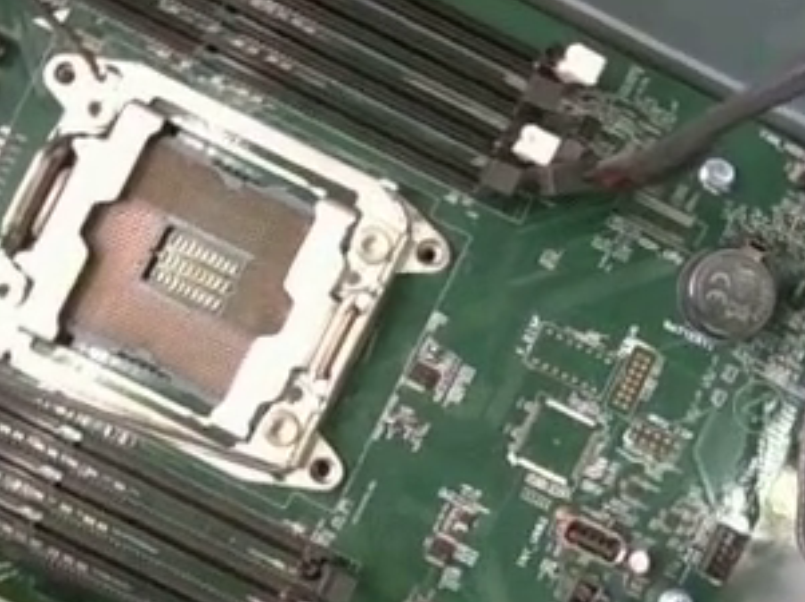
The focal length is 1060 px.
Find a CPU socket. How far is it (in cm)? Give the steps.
Pixel: (185, 279)
Opposite edges: (20, 188), (355, 355)
Span in the image = √((355 − 20)² + (355 − 188)²) = 374 px
Real span ≈ 8.5 cm
Depth = focal length × real span ÷ span in the image = 1060 × 8.5 ÷ 374 = 24.1 cm
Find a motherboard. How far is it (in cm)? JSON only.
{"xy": [113, 381], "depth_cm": 24.2}
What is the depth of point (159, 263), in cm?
24.3
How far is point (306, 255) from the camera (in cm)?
23.9
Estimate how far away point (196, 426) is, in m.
0.242
